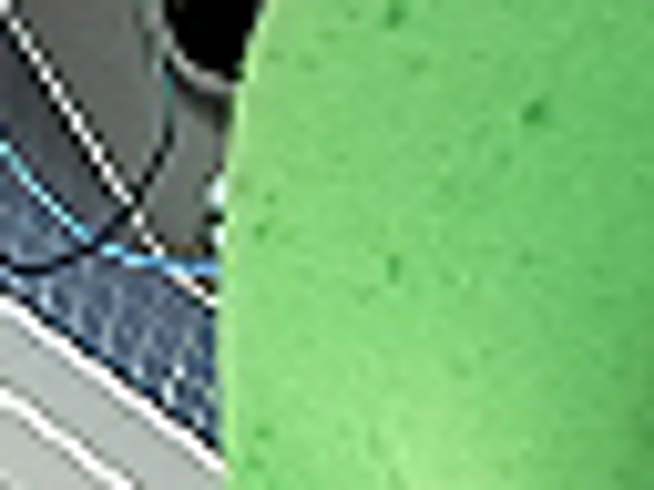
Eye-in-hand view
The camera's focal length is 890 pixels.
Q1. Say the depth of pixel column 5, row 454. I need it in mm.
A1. Around 1103mm.

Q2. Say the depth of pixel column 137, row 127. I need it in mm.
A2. Around 515mm.

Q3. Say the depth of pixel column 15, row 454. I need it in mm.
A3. Around 1105mm.

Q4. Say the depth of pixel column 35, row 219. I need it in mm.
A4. Around 1024mm.

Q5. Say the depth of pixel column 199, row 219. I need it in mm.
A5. Around 508mm.

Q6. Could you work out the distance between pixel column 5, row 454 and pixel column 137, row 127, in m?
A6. Best guess: 0.720m.

